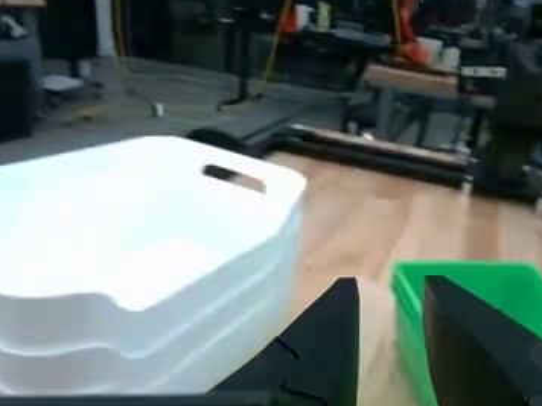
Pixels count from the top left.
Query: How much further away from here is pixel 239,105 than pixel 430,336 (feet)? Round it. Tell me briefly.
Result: Just about 13 ft.
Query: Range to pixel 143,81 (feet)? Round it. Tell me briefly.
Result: 15 ft, roughly.
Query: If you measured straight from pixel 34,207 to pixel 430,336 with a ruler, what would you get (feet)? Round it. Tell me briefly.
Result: It comes to 1 ft.
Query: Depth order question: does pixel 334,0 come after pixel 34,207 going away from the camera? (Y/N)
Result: Y
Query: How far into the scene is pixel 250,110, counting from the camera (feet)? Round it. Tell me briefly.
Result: Somewhere near 13 ft.
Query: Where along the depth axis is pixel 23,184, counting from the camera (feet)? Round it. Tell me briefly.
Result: 1 ft, roughly.
